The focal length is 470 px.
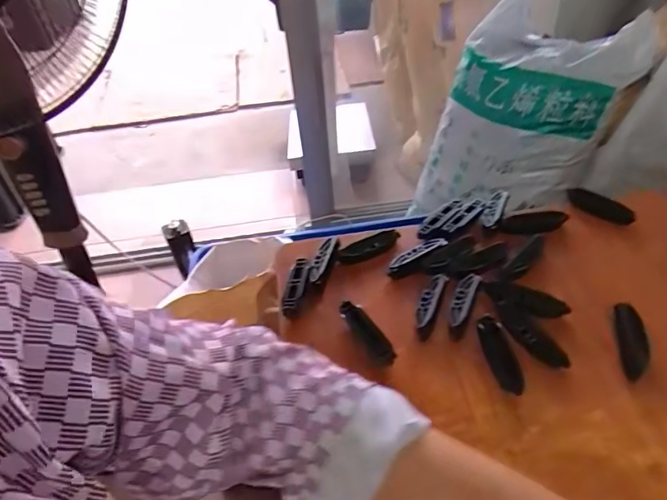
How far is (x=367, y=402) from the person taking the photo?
279mm

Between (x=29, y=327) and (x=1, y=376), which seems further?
(x=29, y=327)

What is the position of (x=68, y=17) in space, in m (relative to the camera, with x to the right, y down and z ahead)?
(-0.479, -0.421, 0.857)

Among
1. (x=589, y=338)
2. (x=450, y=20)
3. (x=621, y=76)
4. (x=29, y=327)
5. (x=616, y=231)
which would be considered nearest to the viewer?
(x=29, y=327)

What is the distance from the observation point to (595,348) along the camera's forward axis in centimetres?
42.9

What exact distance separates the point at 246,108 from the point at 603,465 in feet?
6.596

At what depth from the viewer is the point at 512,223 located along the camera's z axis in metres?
0.553

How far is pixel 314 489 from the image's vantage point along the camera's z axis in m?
0.276

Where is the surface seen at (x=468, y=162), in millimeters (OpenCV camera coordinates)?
(298, -193, 1047)

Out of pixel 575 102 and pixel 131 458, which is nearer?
pixel 131 458

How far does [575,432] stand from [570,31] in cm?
124.3

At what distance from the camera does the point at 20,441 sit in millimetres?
172

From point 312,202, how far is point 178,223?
1.941 ft

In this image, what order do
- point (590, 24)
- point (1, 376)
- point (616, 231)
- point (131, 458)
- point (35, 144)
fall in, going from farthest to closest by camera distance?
point (590, 24)
point (35, 144)
point (616, 231)
point (131, 458)
point (1, 376)

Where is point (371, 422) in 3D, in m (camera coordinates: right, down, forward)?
(0.021, 0.098, 0.271)

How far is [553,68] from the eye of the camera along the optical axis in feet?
3.077

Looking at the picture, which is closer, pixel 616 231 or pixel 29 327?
pixel 29 327

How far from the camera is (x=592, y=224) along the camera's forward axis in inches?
21.47

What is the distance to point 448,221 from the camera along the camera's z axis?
542 mm

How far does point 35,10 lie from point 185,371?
95.2cm

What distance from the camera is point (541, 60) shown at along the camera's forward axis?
936 mm

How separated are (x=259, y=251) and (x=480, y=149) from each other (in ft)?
1.779

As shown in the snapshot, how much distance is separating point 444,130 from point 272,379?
3.080 ft
